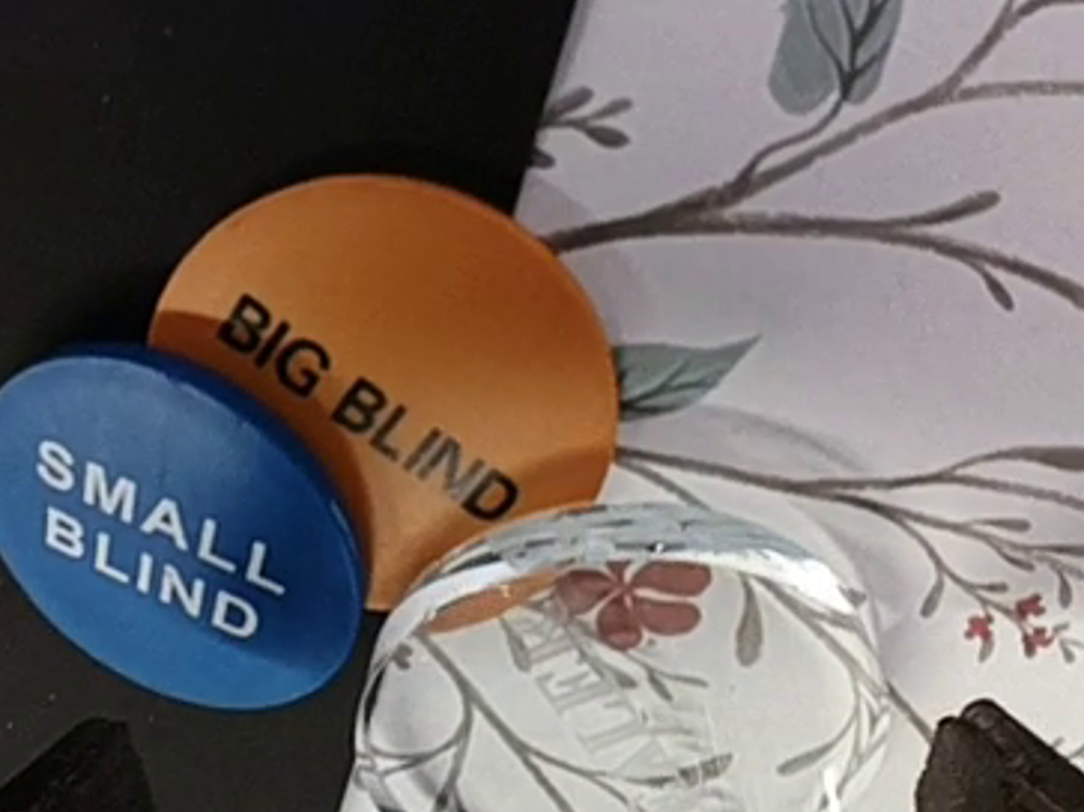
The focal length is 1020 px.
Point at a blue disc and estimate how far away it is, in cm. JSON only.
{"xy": [156, 514], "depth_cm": 10.2}
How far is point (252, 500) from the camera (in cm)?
9.9
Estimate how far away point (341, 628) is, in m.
0.103
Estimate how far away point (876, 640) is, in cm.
10.8
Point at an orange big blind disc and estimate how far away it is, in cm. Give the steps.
Pixel: (416, 335)
Endpoints: (270, 198), (530, 513)
Apparent size = sqrt((530 - 270)^2 + (513 - 198)^2) = 408 px
Physical size: about 4.1 cm
Distance = focal length * physical size / apparent size = 1020 * 4.1 / 408 = 10.2 cm
